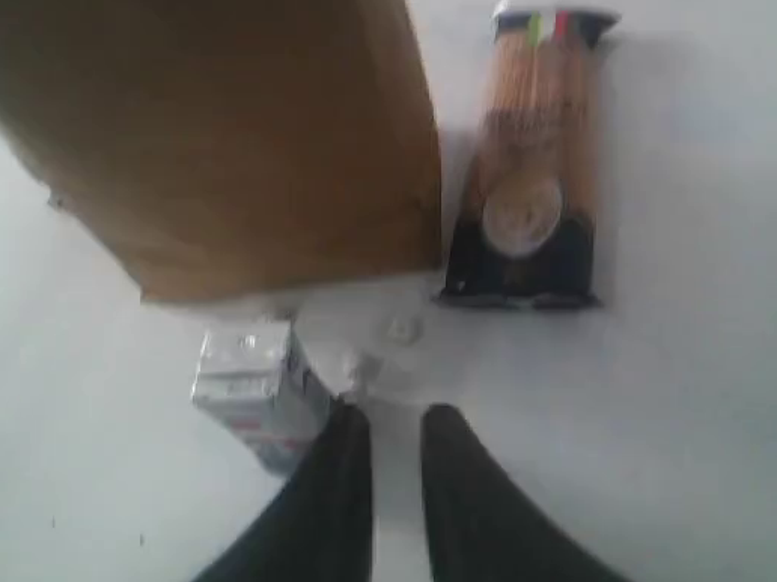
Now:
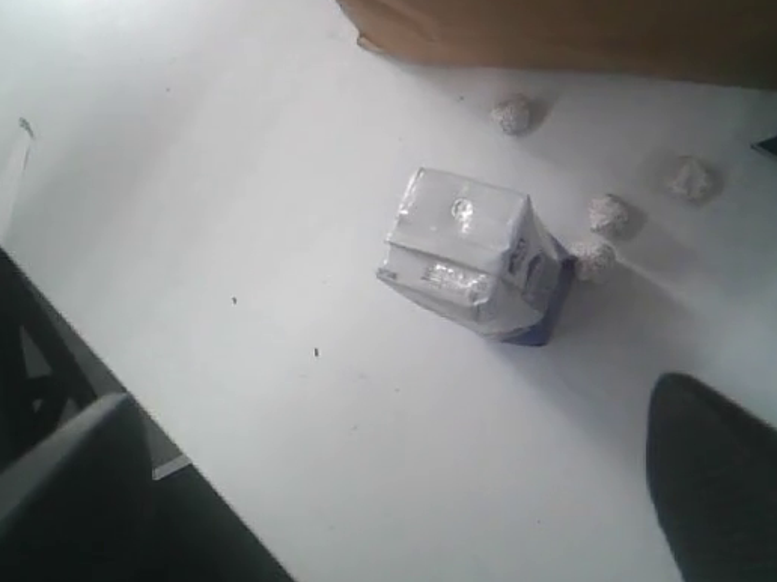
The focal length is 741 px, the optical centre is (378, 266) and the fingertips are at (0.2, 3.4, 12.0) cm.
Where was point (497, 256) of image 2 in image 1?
[278, 361]
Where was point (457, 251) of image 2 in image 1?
[249, 365]
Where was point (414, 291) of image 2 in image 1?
[222, 405]
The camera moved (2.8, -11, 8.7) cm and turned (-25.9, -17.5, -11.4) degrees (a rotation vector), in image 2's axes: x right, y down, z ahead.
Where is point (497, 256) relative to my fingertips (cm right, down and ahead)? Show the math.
Same point in image 1: (278, 361)
Lens distortion: small
Corrected for the turn = (278, 361) rotated by (25.9, 17.5, 11.4) degrees = (527, 16)
Shift in y = 16 - 256 = -240 px
Pixels from centre = 16 - 266 = -250 px
Depth = (focal length * move down - pixels from centre * move ahead) / shift = (741 * (-11) - (-250) * 8.7) / (-240) = (-8151 - (-2175)) / (-240) = -5976 / (-240) = 24.9 cm
Right of the camera = (x - centre x) * depth / focal length = (497 - 378) * 24.9 / 741 = 4.0 cm
Down from the camera = (y - centre y) * depth / focal length = (256 - 266) * 24.9 / 741 = -0.3 cm
From the fingertips = (right, down, depth) - fingertips = (4.0, -0.3, 24.9) - (0.2, 3.4, 12.0) = (3.8, -3.7, 12.9) cm
Between the fingers? no
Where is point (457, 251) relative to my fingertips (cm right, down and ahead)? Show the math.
Same point in image 1: (249, 365)
Lens distortion: small
Corrected for the turn = (249, 365) rotated by (25.9, 17.5, 11.4) degrees = (496, 16)
Shift in y = 16 - 251 = -235 px
Pixels from centre = 16 - 266 = -250 px
Depth = (focal length * move down - pixels from centre * move ahead) / shift = (741 * (-11) - (-250) * 8.7) / (-235) = (-8151 - (-2175)) / (-235) = -5976 / (-235) = 25.4 cm
Right of the camera = (x - centre x) * depth / focal length = (457 - 378) * 25.4 / 741 = 2.7 cm
Down from the camera = (y - centre y) * depth / focal length = (251 - 266) * 25.4 / 741 = -0.5 cm
From the fingertips = (right, down, depth) - fingertips = (2.7, -0.5, 25.4) - (0.2, 3.4, 12.0) = (2.5, -3.9, 13.4) cm
Between the fingers? no
